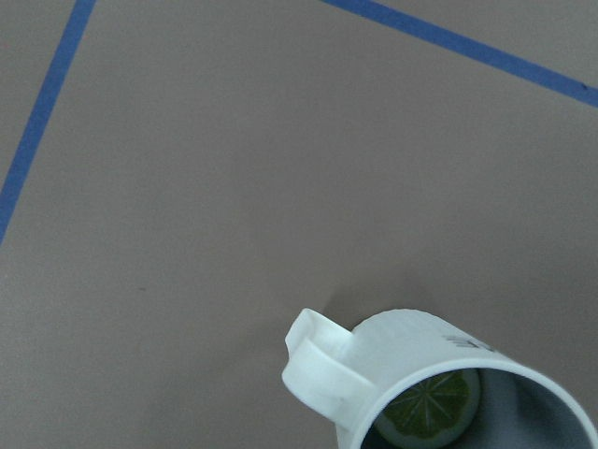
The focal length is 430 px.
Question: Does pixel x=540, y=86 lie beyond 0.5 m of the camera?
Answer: no

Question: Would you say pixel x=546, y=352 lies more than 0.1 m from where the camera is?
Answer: yes

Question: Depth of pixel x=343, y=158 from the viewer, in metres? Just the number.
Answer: 0.232

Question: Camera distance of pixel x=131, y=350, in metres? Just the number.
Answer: 0.230

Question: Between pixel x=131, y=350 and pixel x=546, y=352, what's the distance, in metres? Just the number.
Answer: 0.221

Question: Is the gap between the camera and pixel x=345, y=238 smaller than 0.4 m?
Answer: yes

